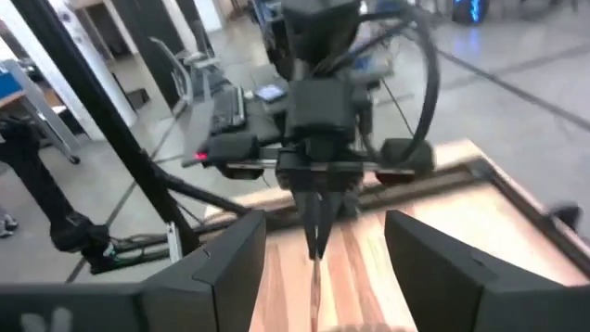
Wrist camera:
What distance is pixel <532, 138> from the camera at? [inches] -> Close to 79.5 inches.
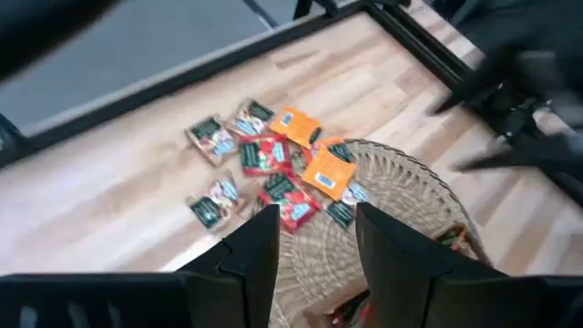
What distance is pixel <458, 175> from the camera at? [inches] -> Close to 21.0 inches.
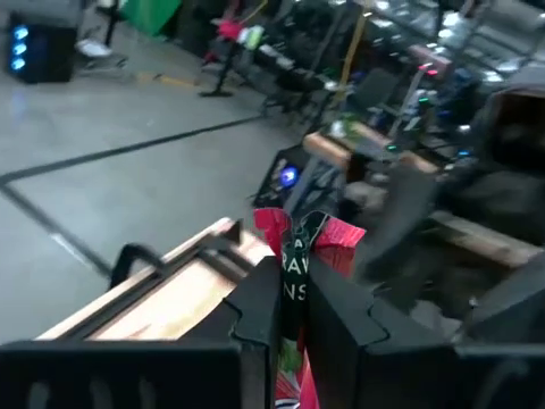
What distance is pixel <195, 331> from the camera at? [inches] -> Close to 2.5 inches.
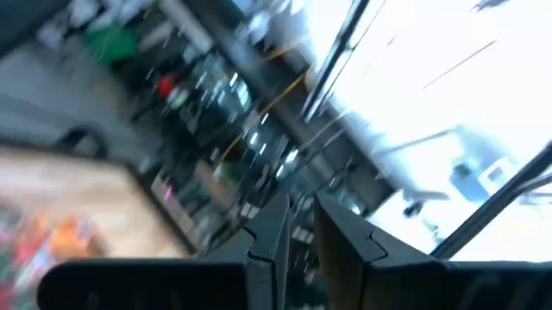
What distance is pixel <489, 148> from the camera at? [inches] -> Close to 123.0 inches.
